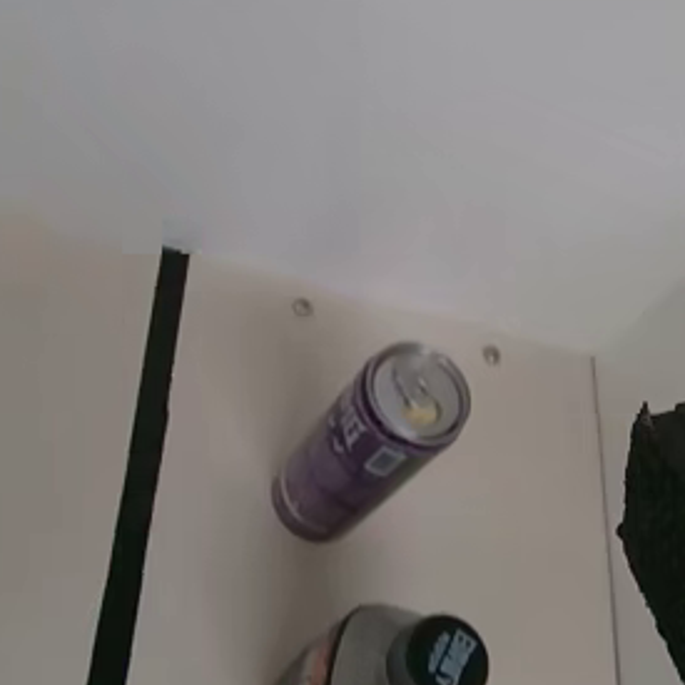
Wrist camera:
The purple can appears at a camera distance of 46.3 cm.
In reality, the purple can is 5.1 cm wide.
